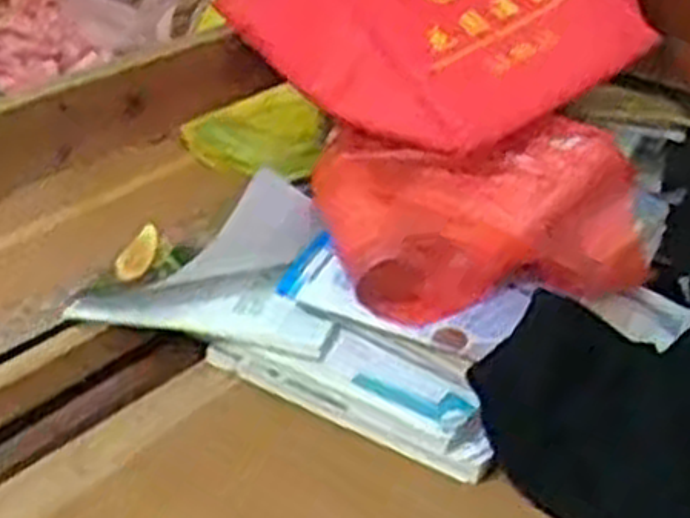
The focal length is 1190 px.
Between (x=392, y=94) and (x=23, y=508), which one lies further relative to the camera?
(x=392, y=94)

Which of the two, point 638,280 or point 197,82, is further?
point 197,82

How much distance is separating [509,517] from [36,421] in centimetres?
40.6

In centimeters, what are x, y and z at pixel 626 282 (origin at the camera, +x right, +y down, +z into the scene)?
(26.0, 2.1, 108.1)

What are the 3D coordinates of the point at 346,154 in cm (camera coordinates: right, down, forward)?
(0.2, -9.8, 111.0)

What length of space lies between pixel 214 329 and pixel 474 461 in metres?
0.27

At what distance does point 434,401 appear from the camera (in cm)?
100.4

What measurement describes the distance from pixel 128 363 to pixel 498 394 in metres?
0.33

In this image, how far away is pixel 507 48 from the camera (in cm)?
108.9

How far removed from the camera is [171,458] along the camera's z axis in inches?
38.98

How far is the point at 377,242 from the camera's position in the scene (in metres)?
1.04

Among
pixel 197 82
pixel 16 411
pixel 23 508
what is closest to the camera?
pixel 23 508

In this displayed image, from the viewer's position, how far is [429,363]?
3.318ft

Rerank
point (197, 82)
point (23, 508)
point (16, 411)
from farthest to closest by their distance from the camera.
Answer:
point (197, 82), point (16, 411), point (23, 508)

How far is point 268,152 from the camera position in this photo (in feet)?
4.41

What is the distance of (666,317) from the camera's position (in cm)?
107.5

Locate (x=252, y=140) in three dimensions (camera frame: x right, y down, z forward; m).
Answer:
(-0.101, -0.131, 1.323)

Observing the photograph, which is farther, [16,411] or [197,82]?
[197,82]

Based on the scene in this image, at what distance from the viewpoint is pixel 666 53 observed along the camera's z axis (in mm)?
1158

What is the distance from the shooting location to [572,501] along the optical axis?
946 mm

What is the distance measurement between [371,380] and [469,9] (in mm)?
356

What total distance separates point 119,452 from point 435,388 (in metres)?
0.27

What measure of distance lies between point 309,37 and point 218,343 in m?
0.29
